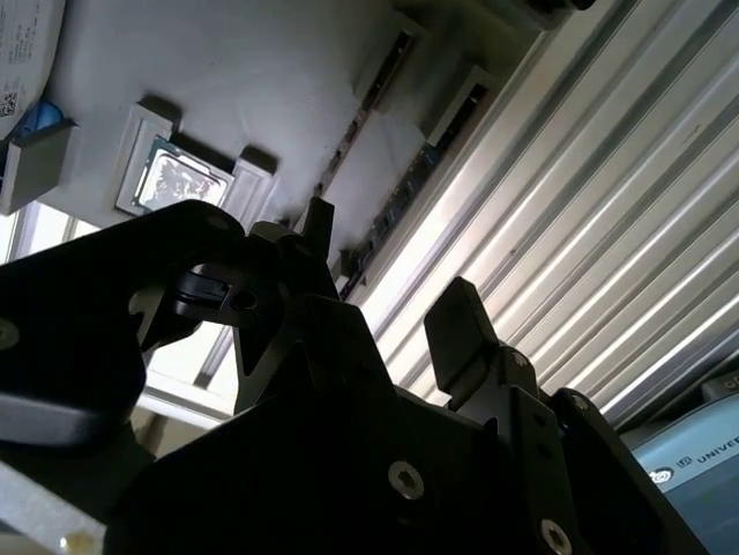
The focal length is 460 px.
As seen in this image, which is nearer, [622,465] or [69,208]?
[622,465]

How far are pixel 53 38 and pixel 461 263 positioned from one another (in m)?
0.211

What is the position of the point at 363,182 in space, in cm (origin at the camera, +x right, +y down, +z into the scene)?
(-0.2, -4.6, 22.2)

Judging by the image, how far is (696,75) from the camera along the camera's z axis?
0.686 ft

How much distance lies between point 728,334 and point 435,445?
1.010 ft

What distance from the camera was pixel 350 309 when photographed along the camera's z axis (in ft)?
0.326

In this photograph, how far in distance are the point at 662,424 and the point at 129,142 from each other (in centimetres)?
37.1

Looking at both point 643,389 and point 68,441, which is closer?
point 68,441

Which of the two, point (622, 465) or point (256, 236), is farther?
point (256, 236)

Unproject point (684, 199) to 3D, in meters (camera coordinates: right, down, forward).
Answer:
(0.169, -0.041, 0.242)

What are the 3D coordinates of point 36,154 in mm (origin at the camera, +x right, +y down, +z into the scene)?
(-135, -50, 184)

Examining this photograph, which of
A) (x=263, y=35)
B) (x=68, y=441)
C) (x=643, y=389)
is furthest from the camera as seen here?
(x=643, y=389)

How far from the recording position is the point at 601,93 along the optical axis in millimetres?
212

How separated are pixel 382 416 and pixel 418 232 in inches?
7.19

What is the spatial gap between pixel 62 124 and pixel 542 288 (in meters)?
0.258

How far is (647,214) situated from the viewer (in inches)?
9.69

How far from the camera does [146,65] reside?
0.191 metres

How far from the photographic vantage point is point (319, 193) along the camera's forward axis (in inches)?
8.83

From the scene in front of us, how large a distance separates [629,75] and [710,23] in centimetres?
3.6

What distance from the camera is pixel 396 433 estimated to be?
0.229ft

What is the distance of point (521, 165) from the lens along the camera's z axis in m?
0.229

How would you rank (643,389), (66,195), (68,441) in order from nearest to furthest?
(68,441) → (66,195) → (643,389)

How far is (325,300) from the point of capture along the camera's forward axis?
0.324ft
